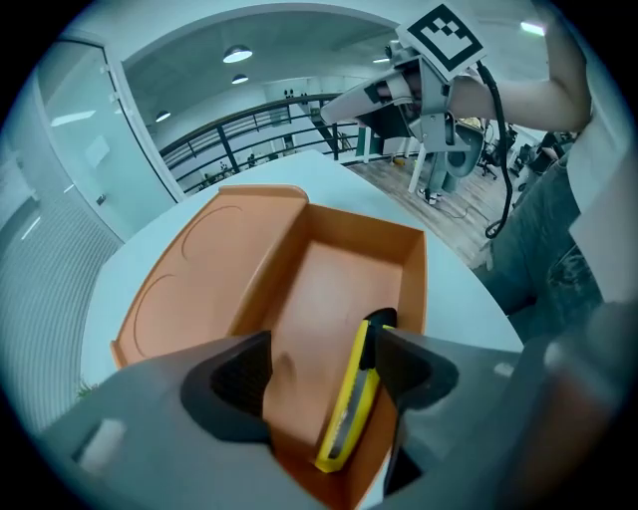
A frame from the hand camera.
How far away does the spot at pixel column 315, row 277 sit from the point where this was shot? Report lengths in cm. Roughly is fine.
17 cm.
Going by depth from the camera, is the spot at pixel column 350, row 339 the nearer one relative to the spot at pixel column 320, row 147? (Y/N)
Y.
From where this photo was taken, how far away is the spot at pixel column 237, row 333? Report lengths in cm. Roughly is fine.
9 cm.
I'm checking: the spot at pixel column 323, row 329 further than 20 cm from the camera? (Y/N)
N.
